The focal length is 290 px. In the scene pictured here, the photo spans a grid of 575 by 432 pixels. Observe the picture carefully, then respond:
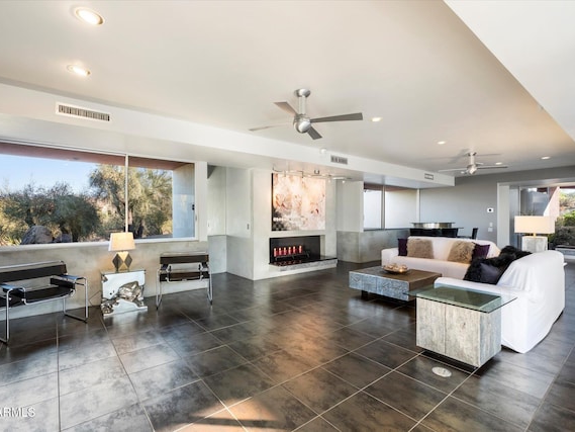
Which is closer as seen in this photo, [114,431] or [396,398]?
[114,431]

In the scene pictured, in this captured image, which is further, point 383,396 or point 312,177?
point 312,177

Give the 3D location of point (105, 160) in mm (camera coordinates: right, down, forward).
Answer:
(-3080, -941, 4960)

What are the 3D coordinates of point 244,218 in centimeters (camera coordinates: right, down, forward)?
(-100, 5, 673)

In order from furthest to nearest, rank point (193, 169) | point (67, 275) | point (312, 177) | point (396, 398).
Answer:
1. point (312, 177)
2. point (193, 169)
3. point (67, 275)
4. point (396, 398)

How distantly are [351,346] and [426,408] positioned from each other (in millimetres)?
1080

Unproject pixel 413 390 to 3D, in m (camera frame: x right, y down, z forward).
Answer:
(1.02, 1.41, 2.39)

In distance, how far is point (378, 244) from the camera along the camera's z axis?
928 cm

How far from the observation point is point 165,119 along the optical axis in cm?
411

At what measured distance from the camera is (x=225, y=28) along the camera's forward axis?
2.22 m

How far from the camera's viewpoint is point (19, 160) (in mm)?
4256

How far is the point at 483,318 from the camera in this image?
8.84ft

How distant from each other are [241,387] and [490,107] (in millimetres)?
4318

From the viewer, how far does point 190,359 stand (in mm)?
2888

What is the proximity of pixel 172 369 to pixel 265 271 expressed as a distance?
3.97m

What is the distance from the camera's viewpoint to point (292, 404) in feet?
7.24

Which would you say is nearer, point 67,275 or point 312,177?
point 67,275

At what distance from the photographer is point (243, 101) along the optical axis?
141 inches

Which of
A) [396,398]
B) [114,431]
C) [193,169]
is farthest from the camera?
[193,169]

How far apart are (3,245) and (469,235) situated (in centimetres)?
1141

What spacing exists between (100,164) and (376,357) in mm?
5025

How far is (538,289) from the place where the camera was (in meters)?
3.16

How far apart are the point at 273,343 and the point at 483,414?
1.94 metres
